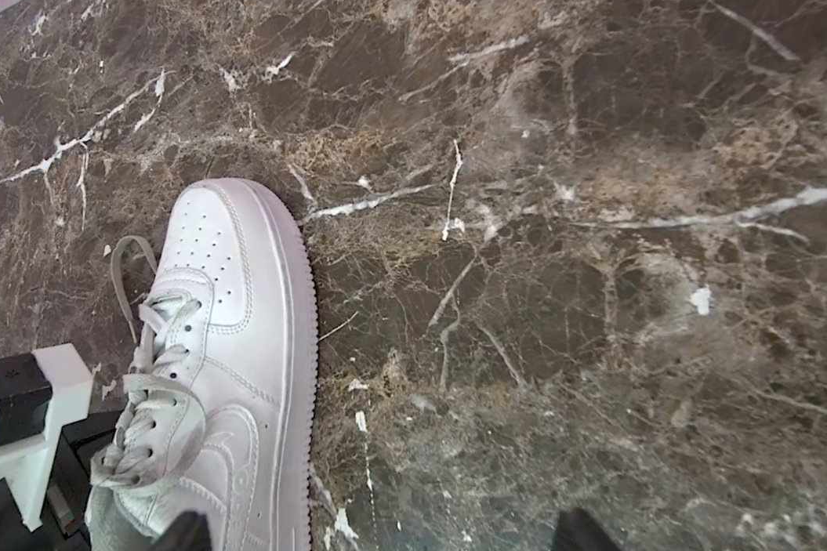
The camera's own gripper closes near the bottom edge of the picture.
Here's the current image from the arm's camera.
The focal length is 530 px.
Q1. Is it a move to the right to line the TCP up with the sneaker?
A1. No.

Q2. Robot self-check: advance 6.5 cm in gripper direction; still short of the sneaker?
A2. Yes.

